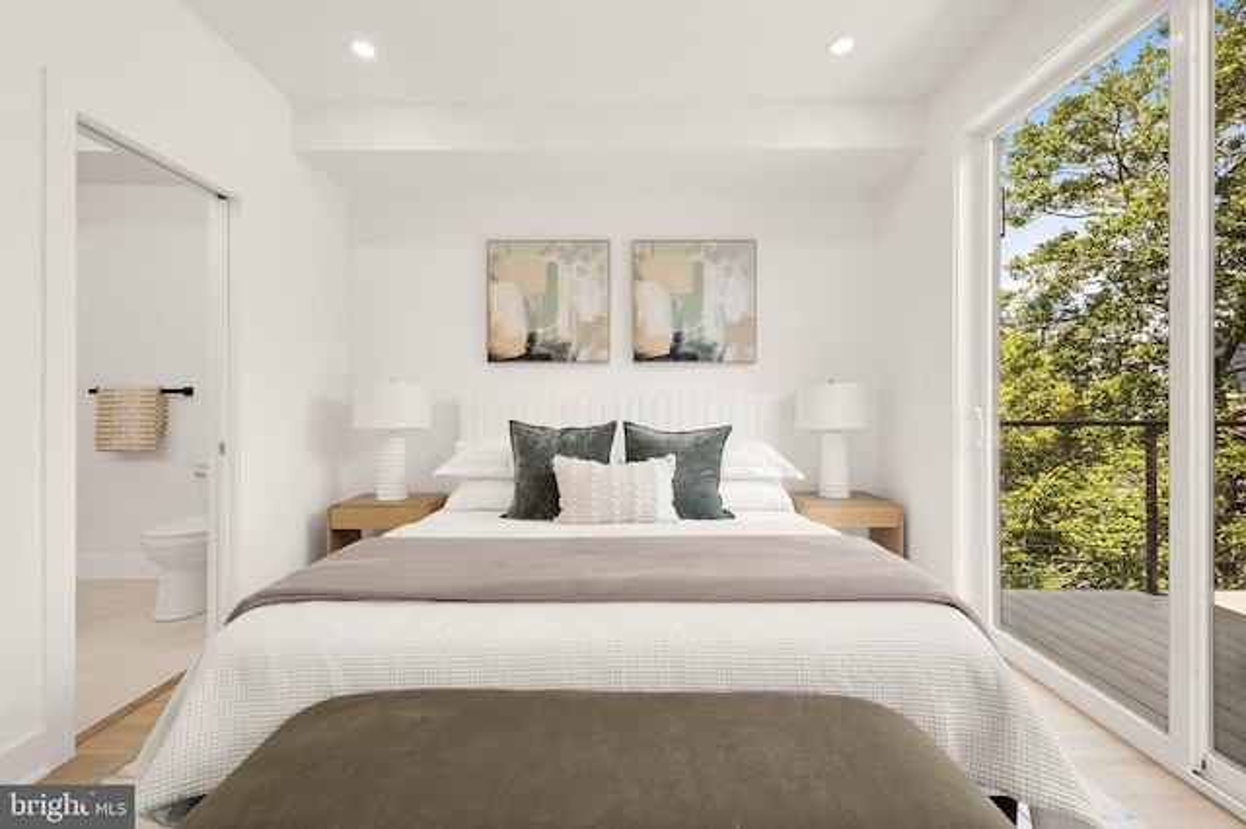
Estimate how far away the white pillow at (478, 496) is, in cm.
309.4
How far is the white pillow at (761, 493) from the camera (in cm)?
311.9
